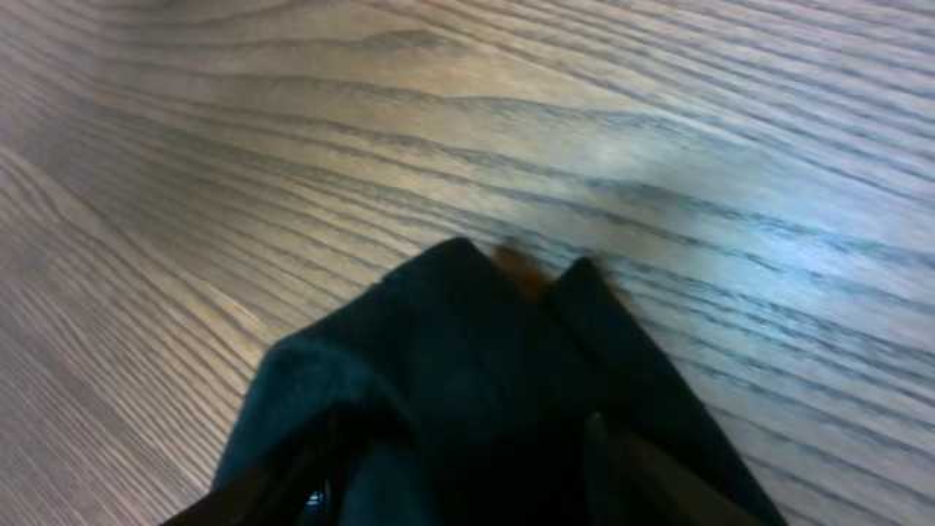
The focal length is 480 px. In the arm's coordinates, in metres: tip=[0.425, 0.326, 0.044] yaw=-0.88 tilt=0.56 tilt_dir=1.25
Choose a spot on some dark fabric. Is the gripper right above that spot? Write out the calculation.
Dark fabric: pixel (491, 366)
Where the gripper would land: (472, 425)
Gap right in the image ≈ 0.003 m
Gap up in the image ≈ 0.011 m
Image right, in the arm's axes = (cos(yaw), sin(yaw)) = (cos(-0.88), sin(-0.88)) = (0.637, -0.771)
Image up, in the arm's axes = (-sin(yaw), cos(yaw)) = (0.771, 0.637)
Move = gap right * image right + gap up * image up = 0.003 * (0.637, -0.771) + 0.011 * (0.771, 0.637) = (0.010, 0.005) m
Goal = tip + move = (0.425, 0.326) + (0.010, 0.005) = (0.435, 0.331) m
Length of the move = sqrt(0.010^2 + 0.005^2) = 0.011 m
Lined up (within 0.02 m)? 0.011 < 0.02, so yes
